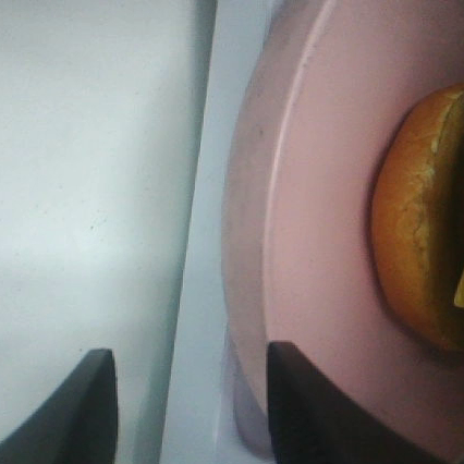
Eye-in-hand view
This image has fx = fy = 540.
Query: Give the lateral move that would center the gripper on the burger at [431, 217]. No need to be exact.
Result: right: 9 cm
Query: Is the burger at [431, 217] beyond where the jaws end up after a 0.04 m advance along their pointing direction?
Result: yep
